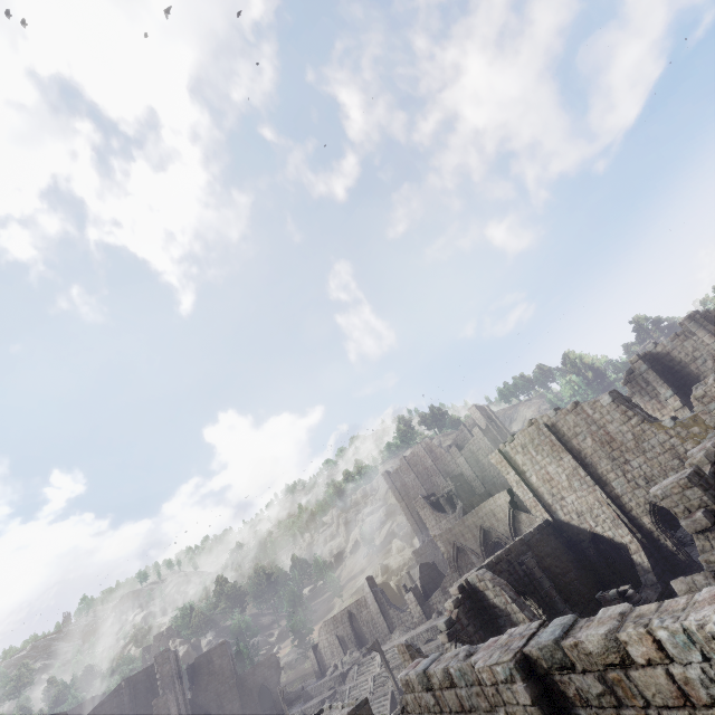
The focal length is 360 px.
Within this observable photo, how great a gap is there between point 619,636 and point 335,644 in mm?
50161

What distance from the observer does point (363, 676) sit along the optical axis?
35.6 m

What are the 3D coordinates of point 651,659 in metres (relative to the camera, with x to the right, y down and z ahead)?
(4.07, 4.17, 4.94)

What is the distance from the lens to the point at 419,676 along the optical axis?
9.75m

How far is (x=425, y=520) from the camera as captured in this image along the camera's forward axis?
48.9 metres

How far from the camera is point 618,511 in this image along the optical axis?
2317 centimetres

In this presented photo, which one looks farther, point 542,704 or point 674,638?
point 542,704

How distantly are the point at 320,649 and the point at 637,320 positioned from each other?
76.9 meters

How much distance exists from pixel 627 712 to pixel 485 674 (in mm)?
2585

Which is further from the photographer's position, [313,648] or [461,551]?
[313,648]

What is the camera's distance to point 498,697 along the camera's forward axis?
22.9 ft

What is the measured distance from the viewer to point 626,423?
22.4m

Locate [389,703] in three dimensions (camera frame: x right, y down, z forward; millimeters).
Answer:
(2602, 28260, 29219)

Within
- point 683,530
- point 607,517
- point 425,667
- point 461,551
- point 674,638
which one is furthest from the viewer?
point 461,551

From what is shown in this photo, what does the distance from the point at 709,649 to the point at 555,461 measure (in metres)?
24.7

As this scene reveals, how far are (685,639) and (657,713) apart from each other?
142cm

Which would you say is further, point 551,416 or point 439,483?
point 439,483

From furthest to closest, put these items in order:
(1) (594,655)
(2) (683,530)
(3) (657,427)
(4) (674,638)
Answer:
(2) (683,530)
(3) (657,427)
(1) (594,655)
(4) (674,638)

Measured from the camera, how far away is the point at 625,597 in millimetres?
18906

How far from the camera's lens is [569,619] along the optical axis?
6.47 metres

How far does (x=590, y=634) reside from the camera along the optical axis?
5.61 m

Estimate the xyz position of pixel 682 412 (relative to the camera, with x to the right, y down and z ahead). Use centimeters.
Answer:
(2349, 400, 2588)

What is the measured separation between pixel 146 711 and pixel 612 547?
53.3 meters
